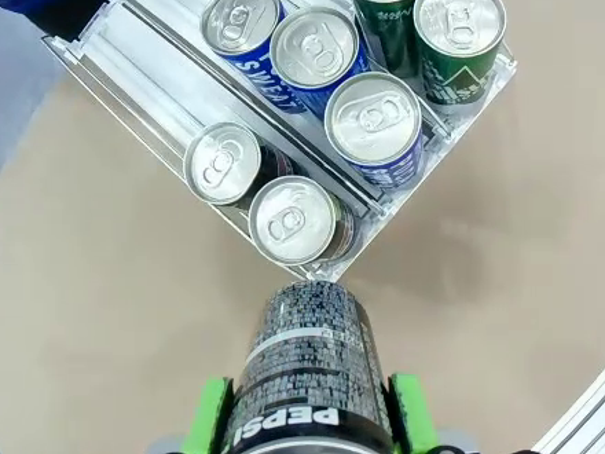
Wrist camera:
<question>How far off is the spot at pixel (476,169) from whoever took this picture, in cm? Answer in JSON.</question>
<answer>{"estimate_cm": 37.8}</answer>
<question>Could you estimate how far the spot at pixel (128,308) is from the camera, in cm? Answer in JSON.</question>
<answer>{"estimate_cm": 45.2}</answer>
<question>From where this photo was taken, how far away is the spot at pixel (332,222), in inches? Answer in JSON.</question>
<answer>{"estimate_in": 11.0}</answer>
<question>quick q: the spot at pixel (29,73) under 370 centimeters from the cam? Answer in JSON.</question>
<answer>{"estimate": true}</answer>
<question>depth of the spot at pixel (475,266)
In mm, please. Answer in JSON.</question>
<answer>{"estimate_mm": 375}</answer>
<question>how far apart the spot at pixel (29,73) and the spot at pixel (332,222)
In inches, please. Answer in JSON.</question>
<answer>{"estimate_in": 71.4}</answer>
